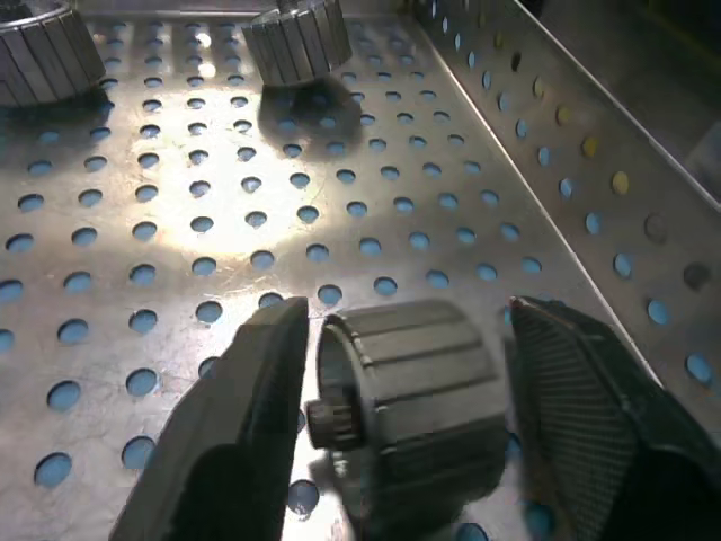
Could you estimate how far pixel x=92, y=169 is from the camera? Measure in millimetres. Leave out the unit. 147
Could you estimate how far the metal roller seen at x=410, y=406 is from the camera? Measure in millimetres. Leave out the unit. 79
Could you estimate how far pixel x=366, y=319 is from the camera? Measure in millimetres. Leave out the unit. 92
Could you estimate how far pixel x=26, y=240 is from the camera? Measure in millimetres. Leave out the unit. 127
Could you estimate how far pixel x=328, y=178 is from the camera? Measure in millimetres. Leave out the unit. 155
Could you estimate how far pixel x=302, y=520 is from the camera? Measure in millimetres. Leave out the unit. 93
